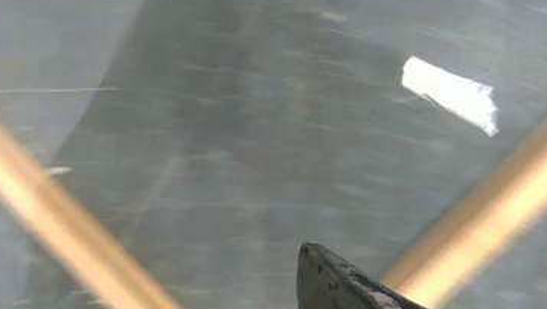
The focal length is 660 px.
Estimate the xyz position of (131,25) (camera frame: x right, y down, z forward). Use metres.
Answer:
(-0.073, -0.066, 0.330)

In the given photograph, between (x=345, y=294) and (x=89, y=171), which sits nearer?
(x=345, y=294)

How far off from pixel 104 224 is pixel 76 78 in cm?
7.8

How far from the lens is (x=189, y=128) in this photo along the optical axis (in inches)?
12.96

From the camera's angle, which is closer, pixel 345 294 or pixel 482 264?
pixel 345 294

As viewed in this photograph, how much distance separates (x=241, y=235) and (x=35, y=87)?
0.436 ft

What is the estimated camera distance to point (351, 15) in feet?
1.059

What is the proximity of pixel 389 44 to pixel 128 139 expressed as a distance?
133 mm

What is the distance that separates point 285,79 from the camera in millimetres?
326

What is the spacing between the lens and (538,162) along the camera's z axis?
0.301 metres

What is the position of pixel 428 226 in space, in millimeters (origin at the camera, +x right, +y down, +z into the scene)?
(70, 33, 323)

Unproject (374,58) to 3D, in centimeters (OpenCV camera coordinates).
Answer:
(4.5, -4.5, 32.3)

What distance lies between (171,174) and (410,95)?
11.9 cm

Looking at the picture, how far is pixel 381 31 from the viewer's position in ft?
1.057

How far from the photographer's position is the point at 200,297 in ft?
1.087

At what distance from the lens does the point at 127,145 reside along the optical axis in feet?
1.088

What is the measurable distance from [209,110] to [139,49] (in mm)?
48

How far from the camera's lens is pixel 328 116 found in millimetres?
325

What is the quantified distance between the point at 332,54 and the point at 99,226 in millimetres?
145

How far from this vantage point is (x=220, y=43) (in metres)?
0.327

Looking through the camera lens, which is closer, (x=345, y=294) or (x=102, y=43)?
(x=345, y=294)
